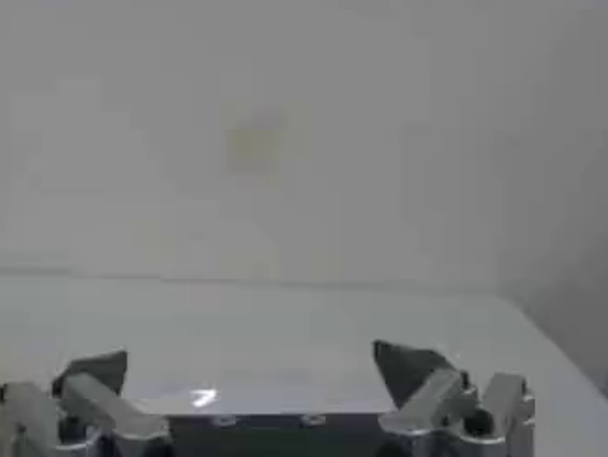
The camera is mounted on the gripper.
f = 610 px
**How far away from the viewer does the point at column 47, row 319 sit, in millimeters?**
about 508 mm

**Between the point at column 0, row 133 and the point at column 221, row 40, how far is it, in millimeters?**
about 225 mm

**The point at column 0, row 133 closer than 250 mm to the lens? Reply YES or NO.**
NO

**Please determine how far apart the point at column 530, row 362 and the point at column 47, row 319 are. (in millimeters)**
about 404 mm

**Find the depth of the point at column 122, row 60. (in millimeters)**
about 530 mm

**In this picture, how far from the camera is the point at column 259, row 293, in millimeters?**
about 597 mm

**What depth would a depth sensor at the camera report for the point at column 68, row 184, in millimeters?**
about 564 mm

